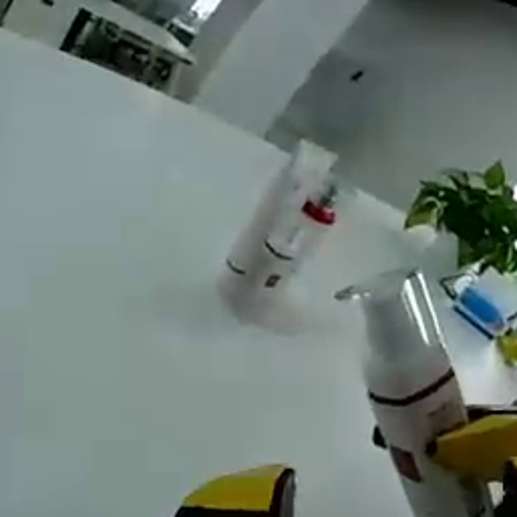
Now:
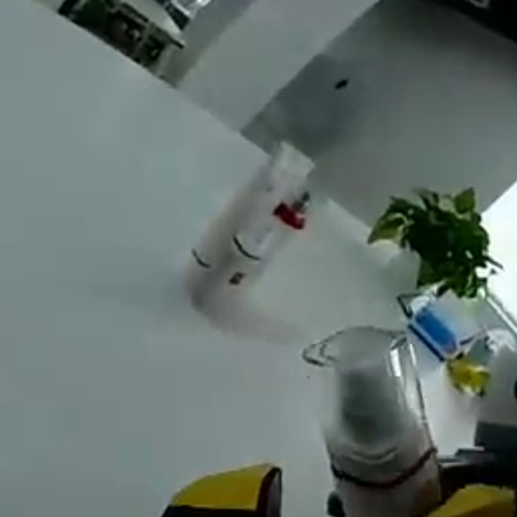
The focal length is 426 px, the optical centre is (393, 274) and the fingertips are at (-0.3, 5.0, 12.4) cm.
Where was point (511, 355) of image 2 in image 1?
out of view
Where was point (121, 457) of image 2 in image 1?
[169, 470]
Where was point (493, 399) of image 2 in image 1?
out of view
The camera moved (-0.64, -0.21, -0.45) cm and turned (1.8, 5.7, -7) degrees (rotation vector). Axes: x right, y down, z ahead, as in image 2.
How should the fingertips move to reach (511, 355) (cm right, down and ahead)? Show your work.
Same point in image 1: out of view, so can't triangulate
Depth ≈ 24.6 cm
Right of the camera ≈ 7.1 cm
Down from the camera ≈ 4.9 cm
From the fingertips = (right, down, depth) − fingertips = (7.1, 4.9, 24.6) − (-0.3, 5.0, 12.4) = (7.4, -0.1, 12.2) cm
If I closed now, would that point be between the fingertips? no
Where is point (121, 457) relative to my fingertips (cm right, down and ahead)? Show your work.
Same point in image 1: (169, 470)
Lens distortion: too large to triangulate
Depth ≈ 20.5 cm
Right of the camera ≈ -16.8 cm
Down from the camera ≈ 11.3 cm
From the fingertips = (right, down, depth) − fingertips = (-16.8, 11.3, 20.5) − (-0.3, 5.0, 12.4) = (-16.5, 6.3, 8.1) cm
If I closed now, would that point be between the fingertips? no
